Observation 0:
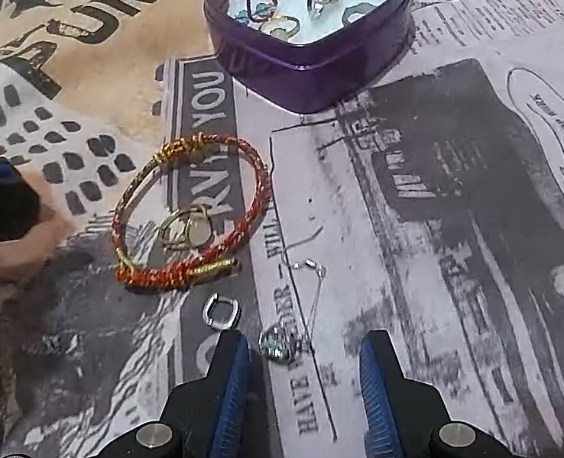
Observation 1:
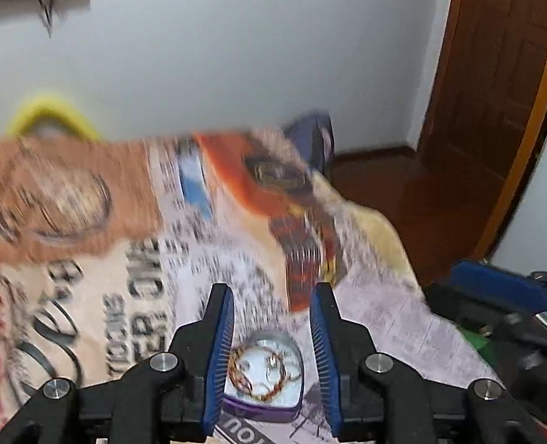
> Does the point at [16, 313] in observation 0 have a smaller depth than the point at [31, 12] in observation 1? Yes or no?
Yes
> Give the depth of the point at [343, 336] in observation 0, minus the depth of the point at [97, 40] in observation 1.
-37.6 in
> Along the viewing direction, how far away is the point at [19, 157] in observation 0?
6.6 in
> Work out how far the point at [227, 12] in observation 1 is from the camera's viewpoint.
49.6 in
